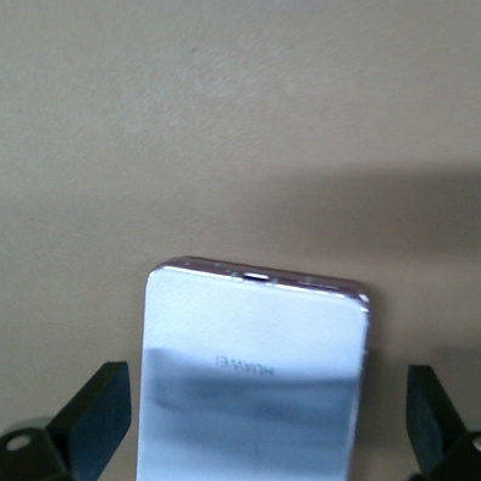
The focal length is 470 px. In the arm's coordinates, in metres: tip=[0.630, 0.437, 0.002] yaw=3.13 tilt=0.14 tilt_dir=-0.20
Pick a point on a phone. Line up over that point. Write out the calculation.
Phone: at (255, 387)
Where the gripper would land: (273, 376)
Gap right in the image ≈ -0.004 m
Gap up in the image ≈ 0.002 m
Image right, in the arm's axes = (cos(yaw), sin(yaw)) = (cos(3.13), sin(3.13)) = (-1.000, 0.012)
Image up, in the arm's axes = (-sin(yaw), cos(yaw)) = (-0.012, -1.000)
Move = gap right * image right + gap up * image up = -0.004 * (-1.000, 0.012) + 0.002 * (-0.012, -1.000) = (0.004, -0.002) m
Goal = tip + move = (0.630, 0.437) + (0.004, -0.002) = (0.634, 0.435) m
Length of the move = sqrt(0.004^2 + (-0.002)^2) = 0.004 m
Already lined up (within 0.02 m)? 0.004 < 0.02, so yes
